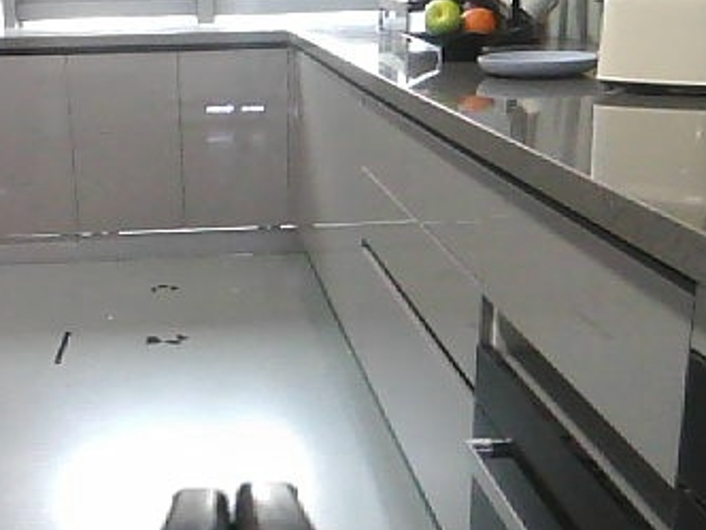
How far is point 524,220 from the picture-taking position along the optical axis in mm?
1274

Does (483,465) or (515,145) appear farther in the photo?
(483,465)

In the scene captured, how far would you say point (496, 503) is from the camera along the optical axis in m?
1.350

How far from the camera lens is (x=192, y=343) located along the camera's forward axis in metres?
2.996

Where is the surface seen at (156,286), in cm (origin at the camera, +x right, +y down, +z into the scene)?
(-67.0, 7.3, 354.4)

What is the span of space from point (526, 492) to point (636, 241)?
0.503 m

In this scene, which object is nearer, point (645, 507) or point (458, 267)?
point (645, 507)

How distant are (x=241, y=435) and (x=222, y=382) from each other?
1.106ft

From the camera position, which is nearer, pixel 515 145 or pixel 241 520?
pixel 241 520

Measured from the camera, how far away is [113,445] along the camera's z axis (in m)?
2.321

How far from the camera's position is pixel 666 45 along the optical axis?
63.46 inches

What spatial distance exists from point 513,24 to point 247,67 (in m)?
1.528

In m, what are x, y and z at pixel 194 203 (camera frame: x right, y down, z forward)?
(-0.588, -0.230, 3.885)

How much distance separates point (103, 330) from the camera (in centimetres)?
309.7

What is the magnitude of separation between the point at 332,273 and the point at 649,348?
219.9 centimetres

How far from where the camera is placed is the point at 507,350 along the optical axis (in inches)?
55.01

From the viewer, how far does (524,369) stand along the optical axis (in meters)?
1.339

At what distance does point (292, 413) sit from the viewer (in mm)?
2514

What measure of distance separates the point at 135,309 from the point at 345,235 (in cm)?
85.7

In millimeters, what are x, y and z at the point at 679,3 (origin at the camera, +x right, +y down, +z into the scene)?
(460, -373, 1589)

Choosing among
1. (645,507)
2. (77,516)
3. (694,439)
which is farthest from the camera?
(77,516)

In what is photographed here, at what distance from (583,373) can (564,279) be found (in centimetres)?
10.3

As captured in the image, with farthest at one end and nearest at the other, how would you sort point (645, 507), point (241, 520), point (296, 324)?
point (296, 324) → point (645, 507) → point (241, 520)
